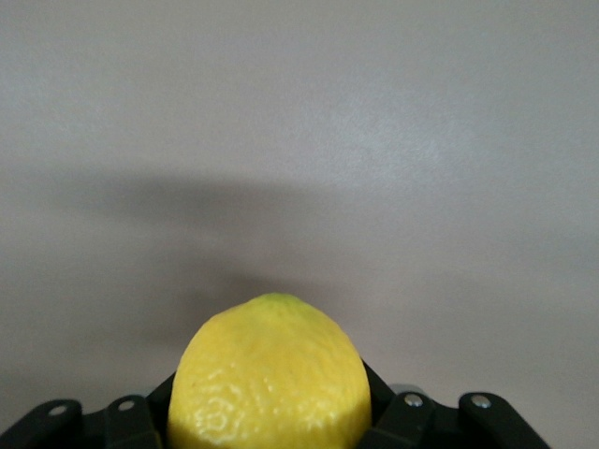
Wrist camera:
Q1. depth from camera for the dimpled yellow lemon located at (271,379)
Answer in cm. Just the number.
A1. 11.3

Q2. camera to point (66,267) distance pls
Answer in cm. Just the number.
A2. 27.1

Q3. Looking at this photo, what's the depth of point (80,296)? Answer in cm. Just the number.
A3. 27.5

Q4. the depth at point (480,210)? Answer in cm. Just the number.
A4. 26.2

